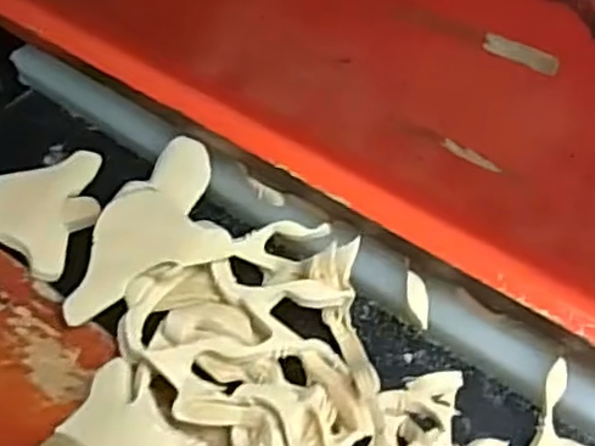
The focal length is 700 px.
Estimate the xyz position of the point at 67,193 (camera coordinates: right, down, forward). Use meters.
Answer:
(-0.185, -0.029, 0.631)

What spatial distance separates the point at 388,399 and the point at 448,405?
44 millimetres

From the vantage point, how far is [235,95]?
0.631 m

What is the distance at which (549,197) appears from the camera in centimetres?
58.8

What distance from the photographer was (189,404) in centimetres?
50.1

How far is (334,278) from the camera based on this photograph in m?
0.553

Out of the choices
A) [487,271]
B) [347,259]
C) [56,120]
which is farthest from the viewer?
[56,120]

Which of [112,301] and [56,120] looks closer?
[112,301]

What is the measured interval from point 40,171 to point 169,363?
0.226 metres

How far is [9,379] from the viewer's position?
1.827ft

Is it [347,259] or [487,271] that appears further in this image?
[347,259]

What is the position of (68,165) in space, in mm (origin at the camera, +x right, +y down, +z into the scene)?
(-191, -53, 651)

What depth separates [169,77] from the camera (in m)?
0.641

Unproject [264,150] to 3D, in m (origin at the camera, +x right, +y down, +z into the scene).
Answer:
(-0.024, -0.060, 0.576)

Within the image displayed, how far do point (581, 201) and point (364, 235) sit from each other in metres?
0.194

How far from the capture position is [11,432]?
543 mm

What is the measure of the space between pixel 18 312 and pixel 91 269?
0.208 feet

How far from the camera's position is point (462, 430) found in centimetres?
51.8

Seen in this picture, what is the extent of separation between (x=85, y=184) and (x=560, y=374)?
0.421 metres

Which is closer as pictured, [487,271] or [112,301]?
[487,271]

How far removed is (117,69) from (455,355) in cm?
37.6

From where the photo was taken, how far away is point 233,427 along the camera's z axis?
50.9 centimetres

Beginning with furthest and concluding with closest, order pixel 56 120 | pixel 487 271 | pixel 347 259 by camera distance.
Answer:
pixel 56 120 > pixel 347 259 > pixel 487 271
